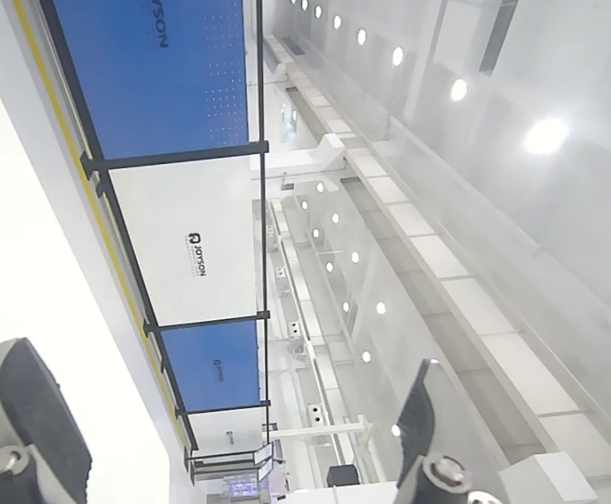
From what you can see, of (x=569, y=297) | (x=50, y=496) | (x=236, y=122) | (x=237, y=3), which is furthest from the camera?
(x=569, y=297)

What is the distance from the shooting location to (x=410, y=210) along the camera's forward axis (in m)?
5.30

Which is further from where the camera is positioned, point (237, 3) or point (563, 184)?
point (563, 184)

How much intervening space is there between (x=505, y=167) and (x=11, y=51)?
13.279 ft

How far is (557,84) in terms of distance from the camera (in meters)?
3.74

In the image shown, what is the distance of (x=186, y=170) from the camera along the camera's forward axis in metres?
2.27

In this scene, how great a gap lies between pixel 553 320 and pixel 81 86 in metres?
3.98

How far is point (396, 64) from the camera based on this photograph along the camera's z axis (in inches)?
225.88

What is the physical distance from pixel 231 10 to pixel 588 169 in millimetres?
2903

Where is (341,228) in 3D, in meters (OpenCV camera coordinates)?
(0.542, -0.340, 6.485)

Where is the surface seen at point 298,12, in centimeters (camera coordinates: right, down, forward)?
(-24.6, -446.6, 844.1)

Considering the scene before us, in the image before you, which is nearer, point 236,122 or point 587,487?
point 236,122

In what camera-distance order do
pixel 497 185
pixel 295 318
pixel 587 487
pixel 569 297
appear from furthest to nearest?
pixel 295 318 → pixel 497 185 → pixel 569 297 → pixel 587 487

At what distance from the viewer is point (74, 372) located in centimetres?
42.9

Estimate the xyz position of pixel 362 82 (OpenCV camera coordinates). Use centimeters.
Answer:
(76.1, -244.2, 656.6)

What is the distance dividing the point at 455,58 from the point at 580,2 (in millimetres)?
1348

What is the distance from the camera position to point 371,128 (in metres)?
6.39

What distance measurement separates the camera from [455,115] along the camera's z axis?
4855 millimetres

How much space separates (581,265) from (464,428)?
3.99 meters

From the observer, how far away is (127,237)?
94.37 inches

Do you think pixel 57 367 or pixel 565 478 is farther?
pixel 565 478

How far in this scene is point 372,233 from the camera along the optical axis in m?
5.77

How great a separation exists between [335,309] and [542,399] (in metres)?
3.35
